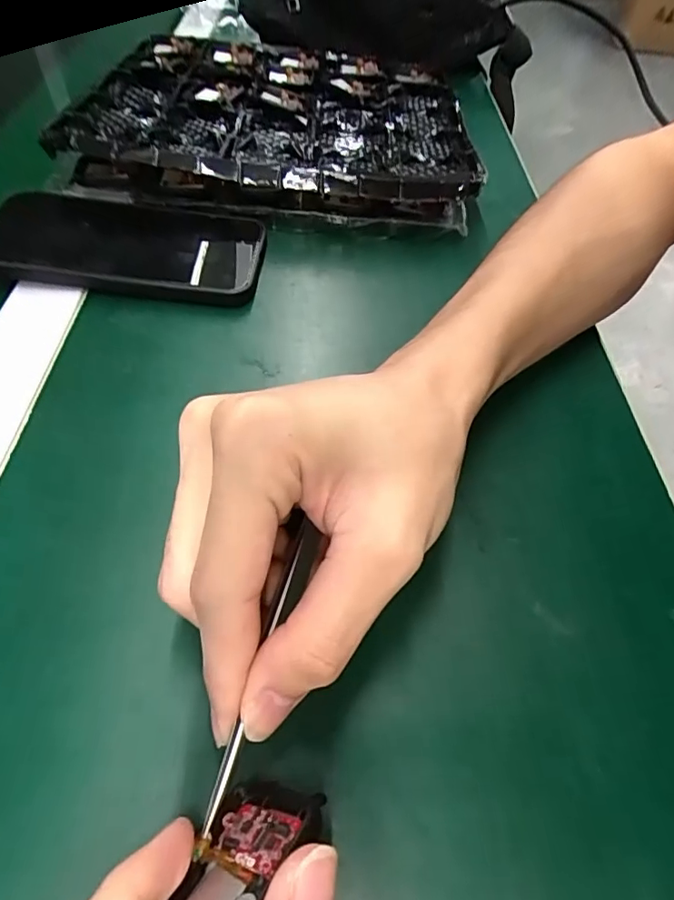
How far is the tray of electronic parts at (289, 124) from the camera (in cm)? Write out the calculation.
Edges: (47, 127), (486, 180)
True size ≈ 35.2 cm
Apparent size = √((486 − 47)² + (180 − 127)²) = 442 px
Focal length ≈ 520 px
Distance = focal length × true size ÷ apparent size = 520 × 35.2 ÷ 442 = 41.4 cm
